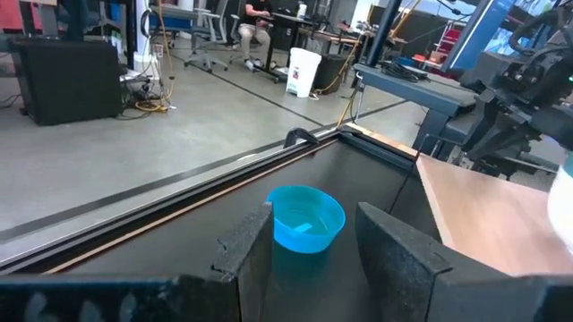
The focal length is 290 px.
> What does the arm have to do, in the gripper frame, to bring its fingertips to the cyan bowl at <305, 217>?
Right by 1.6 centimeters, down by 18.8 centimeters and forward by 31.7 centimeters
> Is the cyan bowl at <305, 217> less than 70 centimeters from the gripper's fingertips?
Yep
